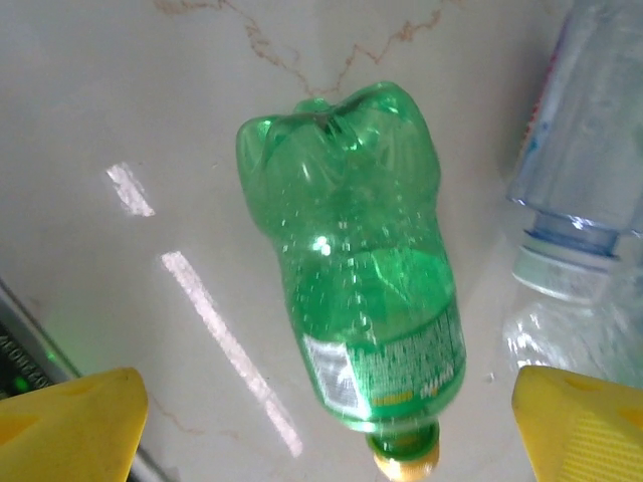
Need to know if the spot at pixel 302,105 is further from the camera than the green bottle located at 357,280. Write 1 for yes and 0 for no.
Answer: 1
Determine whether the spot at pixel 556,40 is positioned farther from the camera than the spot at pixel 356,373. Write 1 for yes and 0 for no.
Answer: 1
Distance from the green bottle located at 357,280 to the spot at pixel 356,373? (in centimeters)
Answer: approximately 3.0 centimetres
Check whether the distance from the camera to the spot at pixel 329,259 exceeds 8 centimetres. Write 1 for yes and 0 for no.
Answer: 1
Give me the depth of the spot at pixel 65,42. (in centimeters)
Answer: approximately 14.3 centimetres
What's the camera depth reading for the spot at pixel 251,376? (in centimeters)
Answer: approximately 18.3 centimetres
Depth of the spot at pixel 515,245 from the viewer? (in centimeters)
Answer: approximately 17.8 centimetres
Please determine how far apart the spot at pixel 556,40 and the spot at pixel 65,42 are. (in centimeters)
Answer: approximately 18.9 centimetres
